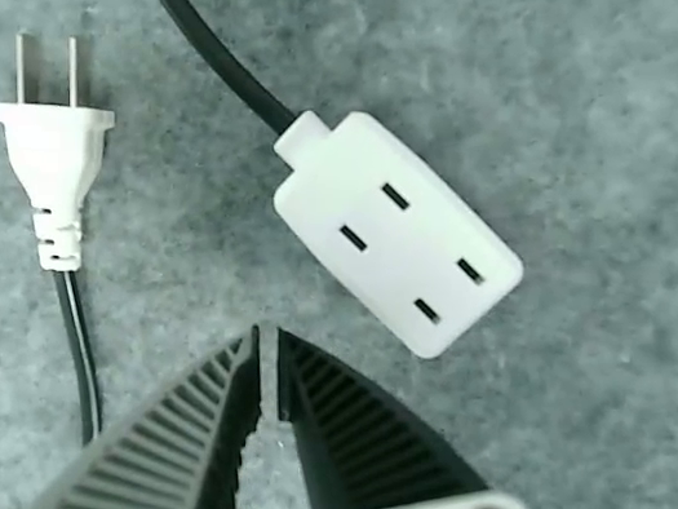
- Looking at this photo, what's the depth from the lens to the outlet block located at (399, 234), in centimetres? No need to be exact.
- 12 centimetres
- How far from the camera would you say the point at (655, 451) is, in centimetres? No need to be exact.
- 15 centimetres
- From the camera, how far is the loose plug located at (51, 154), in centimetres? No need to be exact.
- 13 centimetres
